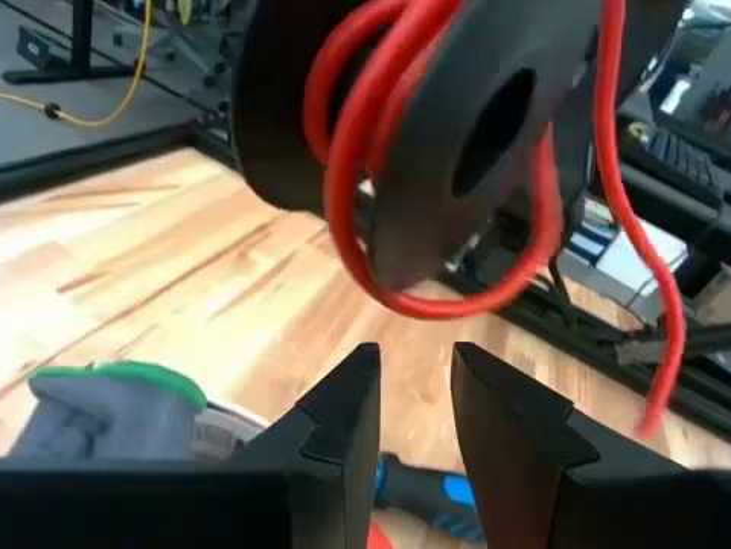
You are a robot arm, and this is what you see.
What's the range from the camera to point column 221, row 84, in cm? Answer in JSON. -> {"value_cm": 322.6}
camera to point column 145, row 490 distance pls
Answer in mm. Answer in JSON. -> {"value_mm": 34}
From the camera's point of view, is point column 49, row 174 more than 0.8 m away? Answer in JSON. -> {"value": false}
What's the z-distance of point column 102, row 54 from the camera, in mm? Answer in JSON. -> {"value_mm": 2870}
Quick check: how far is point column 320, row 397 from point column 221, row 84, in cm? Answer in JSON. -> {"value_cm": 352.4}
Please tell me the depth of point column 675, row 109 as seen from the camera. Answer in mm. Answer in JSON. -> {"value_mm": 2999}
